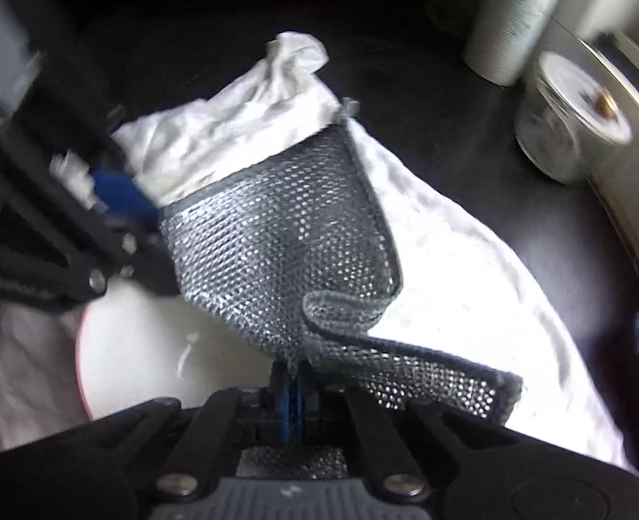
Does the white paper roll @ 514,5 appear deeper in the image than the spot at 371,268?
yes

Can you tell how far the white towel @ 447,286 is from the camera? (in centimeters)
22.7

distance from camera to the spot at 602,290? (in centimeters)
25.0

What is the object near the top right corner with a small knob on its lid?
A clear jar with a white lid

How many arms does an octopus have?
Eight

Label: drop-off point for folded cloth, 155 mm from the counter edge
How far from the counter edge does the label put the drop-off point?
155 mm

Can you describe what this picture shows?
A black gripper holds a grey mesh cloth above a white cloth and a white dish on a dark countertop, with a lidded jar and a white cylinder in the background.

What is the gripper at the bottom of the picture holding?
A grey mesh cloth

